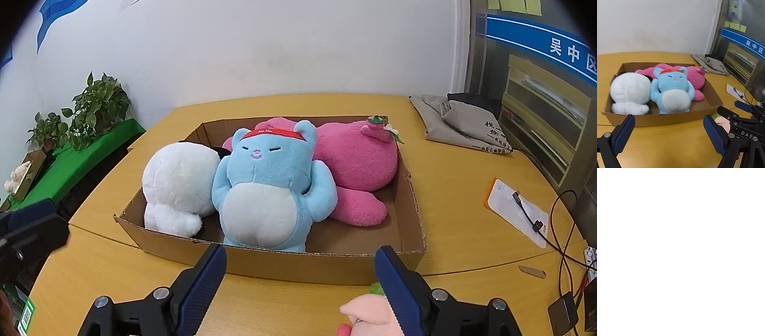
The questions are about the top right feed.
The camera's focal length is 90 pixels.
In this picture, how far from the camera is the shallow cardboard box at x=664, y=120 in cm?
The distance between the lens and the shallow cardboard box at x=664, y=120 is 28.9 centimetres.
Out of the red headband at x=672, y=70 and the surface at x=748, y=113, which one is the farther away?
Ranking the red headband at x=672, y=70 and the surface at x=748, y=113 by depth, the farther comes out as the surface at x=748, y=113.
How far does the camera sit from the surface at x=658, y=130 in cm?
Seen from the camera, the surface at x=658, y=130 lies at a depth of 29.6 centimetres.
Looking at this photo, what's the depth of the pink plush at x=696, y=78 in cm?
The distance between the lens and the pink plush at x=696, y=78 is 44.2 centimetres.
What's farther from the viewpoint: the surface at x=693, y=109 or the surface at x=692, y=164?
In terms of distance to the camera, between the surface at x=693, y=109 and the surface at x=692, y=164 the larger belongs to the surface at x=693, y=109.
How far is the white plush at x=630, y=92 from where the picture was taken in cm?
Relative to the camera, the white plush at x=630, y=92 sits at a depth of 25.4 centimetres.
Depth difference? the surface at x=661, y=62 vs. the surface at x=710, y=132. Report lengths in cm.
Relative to the surface at x=710, y=132, the surface at x=661, y=62 is further back by 63.8 centimetres.
